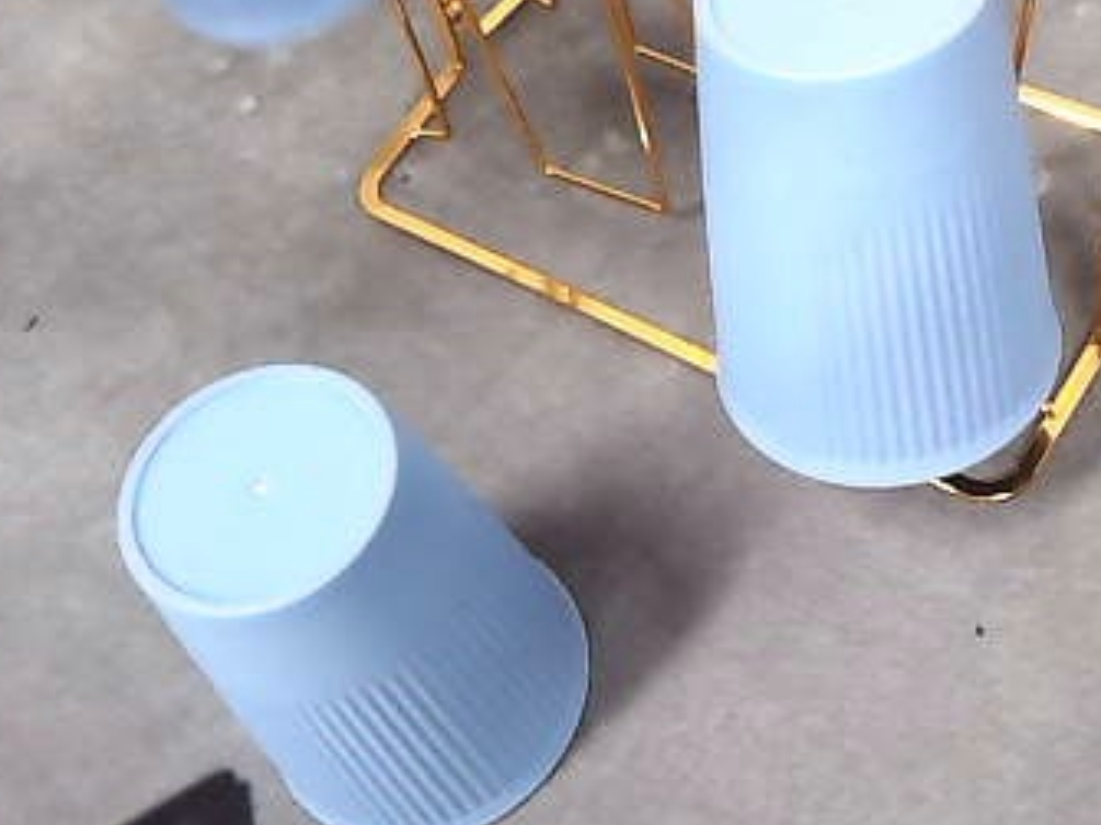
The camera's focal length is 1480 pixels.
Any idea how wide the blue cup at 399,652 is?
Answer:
Approximately 66 mm
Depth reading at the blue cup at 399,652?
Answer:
Approximately 299 mm
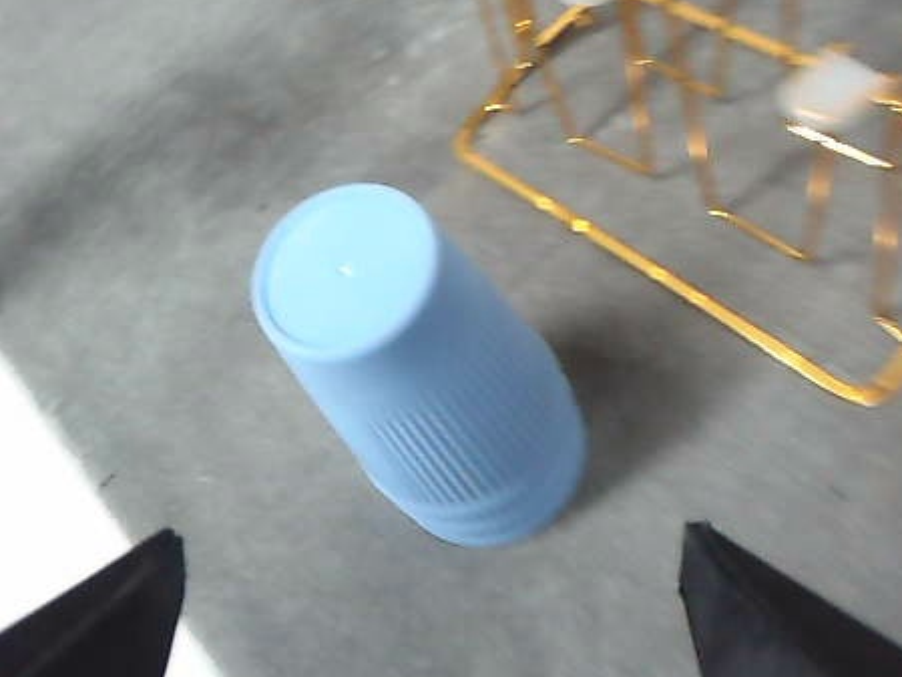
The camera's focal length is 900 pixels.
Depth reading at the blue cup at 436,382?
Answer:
Approximately 267 mm
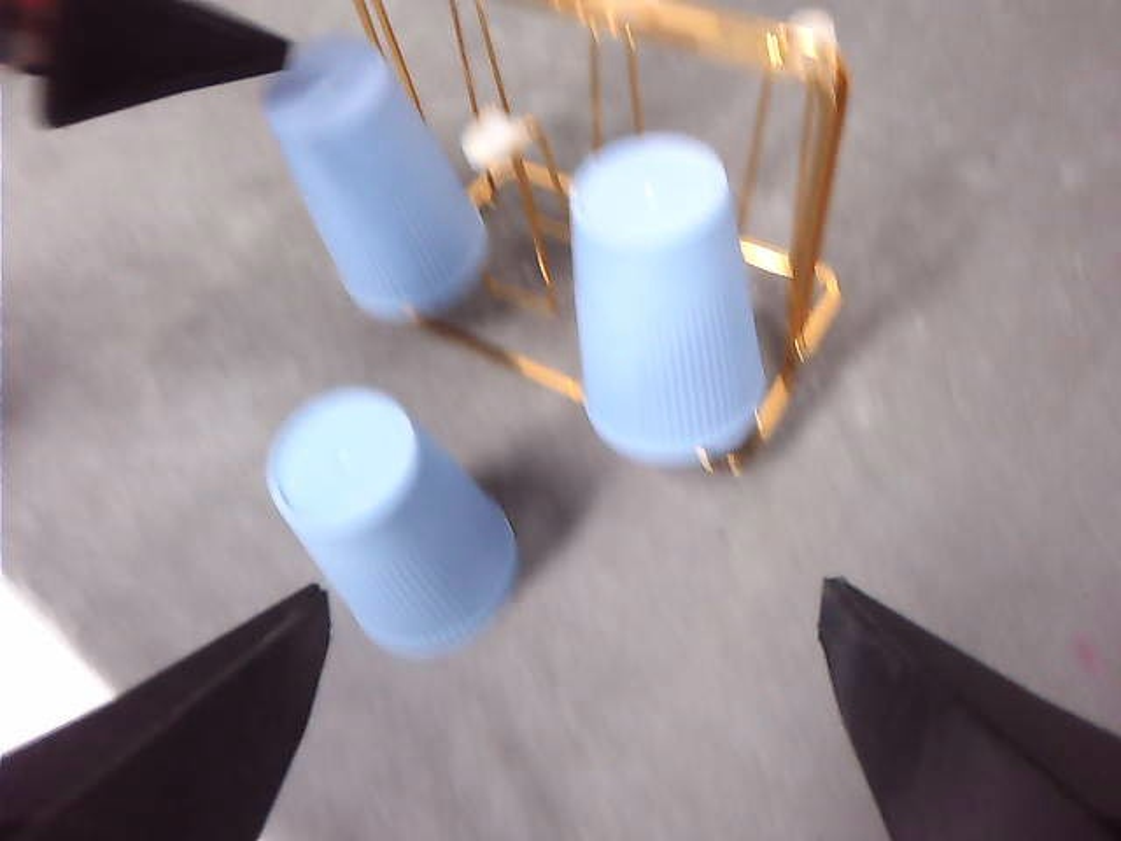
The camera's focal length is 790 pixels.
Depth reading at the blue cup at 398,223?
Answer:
Approximately 358 mm
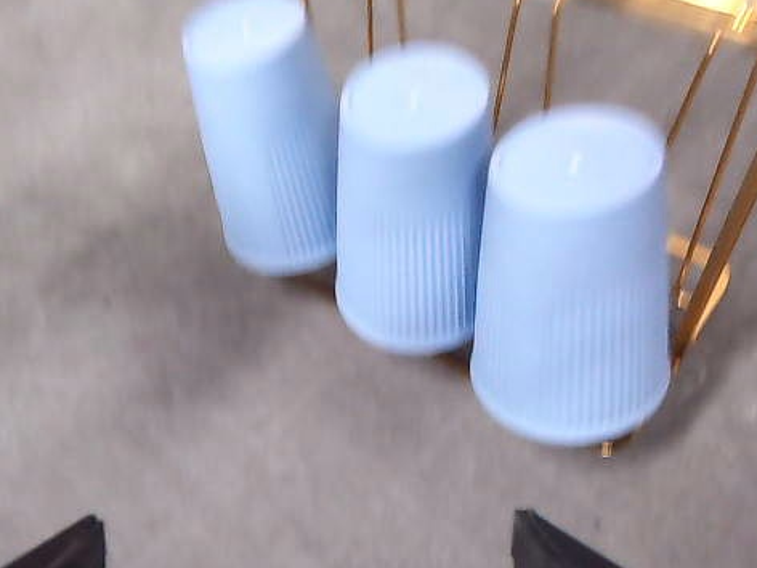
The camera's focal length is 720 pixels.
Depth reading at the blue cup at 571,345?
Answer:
Approximately 263 mm
